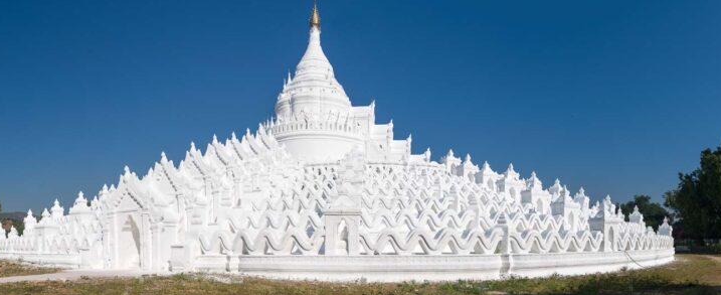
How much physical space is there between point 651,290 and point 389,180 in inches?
754

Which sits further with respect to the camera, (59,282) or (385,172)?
(385,172)

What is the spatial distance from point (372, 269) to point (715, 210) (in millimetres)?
45567

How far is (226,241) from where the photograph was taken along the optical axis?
22514 millimetres

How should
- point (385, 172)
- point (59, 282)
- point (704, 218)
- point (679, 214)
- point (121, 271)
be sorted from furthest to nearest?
point (679, 214), point (704, 218), point (385, 172), point (121, 271), point (59, 282)

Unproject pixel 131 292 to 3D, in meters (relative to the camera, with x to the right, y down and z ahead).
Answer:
(-6.10, 3.85, 15.16)

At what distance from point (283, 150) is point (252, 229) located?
63.3 ft

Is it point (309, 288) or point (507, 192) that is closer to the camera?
point (309, 288)

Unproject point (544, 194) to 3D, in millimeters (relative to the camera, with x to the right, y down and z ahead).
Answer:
(13218, 3399, 41726)

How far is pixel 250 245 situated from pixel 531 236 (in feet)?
36.6

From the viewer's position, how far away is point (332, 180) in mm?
36903

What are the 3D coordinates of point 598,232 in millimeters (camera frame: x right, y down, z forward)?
(11237, 3986, 27452)

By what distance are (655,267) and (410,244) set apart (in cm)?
1639

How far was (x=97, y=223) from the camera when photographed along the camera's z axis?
30648 mm

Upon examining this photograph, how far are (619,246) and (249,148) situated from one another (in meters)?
23.4

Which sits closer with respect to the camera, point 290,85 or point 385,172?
point 385,172

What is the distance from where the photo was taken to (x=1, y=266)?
27517 millimetres

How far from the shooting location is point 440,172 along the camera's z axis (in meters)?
41.3

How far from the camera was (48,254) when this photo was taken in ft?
98.1

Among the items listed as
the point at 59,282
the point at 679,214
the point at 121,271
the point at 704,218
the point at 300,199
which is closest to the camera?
the point at 59,282

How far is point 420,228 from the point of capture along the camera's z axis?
21.1 meters

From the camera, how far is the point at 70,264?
27.2 metres

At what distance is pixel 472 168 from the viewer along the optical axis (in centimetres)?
4370
